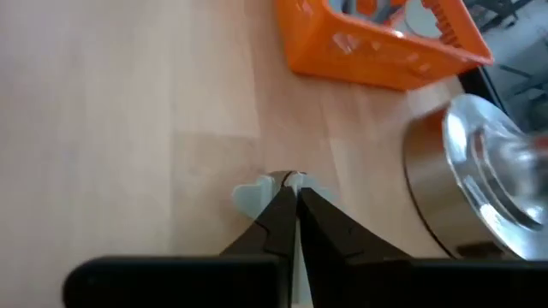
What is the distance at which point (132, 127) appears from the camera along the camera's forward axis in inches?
4.92

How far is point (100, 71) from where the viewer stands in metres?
0.128

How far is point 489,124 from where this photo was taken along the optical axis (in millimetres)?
191

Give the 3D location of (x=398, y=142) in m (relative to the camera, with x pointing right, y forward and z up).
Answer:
(0.094, 0.206, 0.009)

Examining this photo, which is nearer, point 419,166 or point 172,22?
point 172,22

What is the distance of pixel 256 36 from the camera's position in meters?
0.181

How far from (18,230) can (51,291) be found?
24mm

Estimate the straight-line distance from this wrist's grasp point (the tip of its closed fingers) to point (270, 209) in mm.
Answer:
28

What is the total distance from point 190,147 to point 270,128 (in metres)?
0.047

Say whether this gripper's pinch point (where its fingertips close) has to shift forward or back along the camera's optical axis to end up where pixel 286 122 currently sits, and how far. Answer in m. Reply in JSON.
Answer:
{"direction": "forward", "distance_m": 0.057}

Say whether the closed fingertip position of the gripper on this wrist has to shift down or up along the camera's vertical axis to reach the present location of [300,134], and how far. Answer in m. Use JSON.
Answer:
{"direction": "up", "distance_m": 0.030}

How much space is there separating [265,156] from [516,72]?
3797 mm

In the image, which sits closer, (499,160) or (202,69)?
(202,69)

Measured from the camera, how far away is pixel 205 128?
14.1 cm

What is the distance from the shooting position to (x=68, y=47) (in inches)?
4.94

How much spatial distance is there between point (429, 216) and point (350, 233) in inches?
5.64

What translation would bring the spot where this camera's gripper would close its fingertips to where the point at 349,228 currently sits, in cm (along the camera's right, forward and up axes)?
(0.9, -3.8, -0.1)

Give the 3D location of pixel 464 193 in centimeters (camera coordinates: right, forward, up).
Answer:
(11.5, 16.5, -2.4)

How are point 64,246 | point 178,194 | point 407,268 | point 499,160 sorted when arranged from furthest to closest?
point 499,160, point 178,194, point 64,246, point 407,268

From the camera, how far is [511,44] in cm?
308.9

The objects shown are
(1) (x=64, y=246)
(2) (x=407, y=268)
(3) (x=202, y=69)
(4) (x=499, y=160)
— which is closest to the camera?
(2) (x=407, y=268)

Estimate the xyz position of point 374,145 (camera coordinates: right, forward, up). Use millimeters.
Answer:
(71, 193, 6)

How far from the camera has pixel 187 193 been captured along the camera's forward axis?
126mm

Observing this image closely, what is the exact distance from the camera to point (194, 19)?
16.3cm

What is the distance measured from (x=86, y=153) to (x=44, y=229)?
0.032 metres

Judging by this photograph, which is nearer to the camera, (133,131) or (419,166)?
(133,131)

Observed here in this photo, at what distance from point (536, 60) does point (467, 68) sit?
436.4cm
